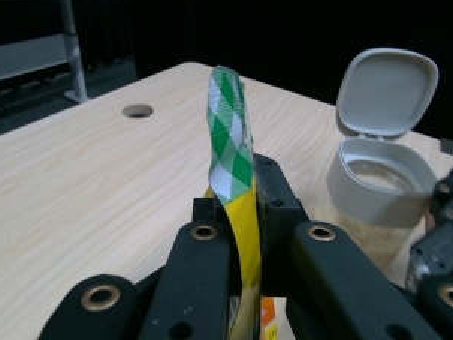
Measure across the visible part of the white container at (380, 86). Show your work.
Actual size ≈ 14.2 cm
Edge pixels: (375, 223), (399, 49)
Size in pixels = √((399 - 375)² + (223 - 49)²) = 176 px
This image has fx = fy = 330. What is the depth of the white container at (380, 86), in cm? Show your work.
Distance = focal length · actual size / size in pixels = 330 · 14.2 / 176 = 26.6 cm
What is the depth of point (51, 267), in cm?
28.0
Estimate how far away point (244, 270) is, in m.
0.073
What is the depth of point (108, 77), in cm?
220.6
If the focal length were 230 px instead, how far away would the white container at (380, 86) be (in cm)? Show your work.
Distance = focal length · actual size / size in pixels = 230 · 14.2 / 176 = 18.6 cm
